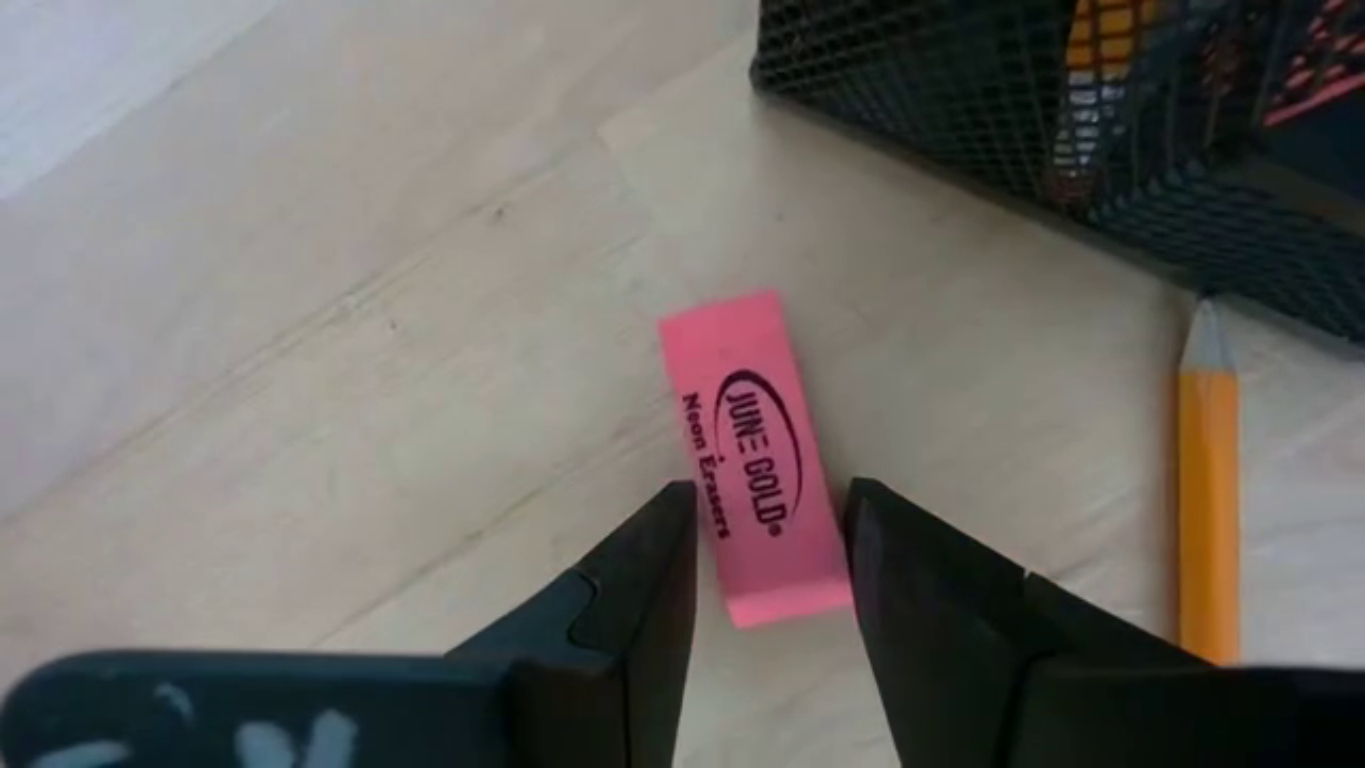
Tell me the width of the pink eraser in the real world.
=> 1.8 centimetres.
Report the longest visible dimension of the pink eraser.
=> 5.0 centimetres.
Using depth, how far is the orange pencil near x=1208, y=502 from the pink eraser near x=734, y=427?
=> 7.3 centimetres.
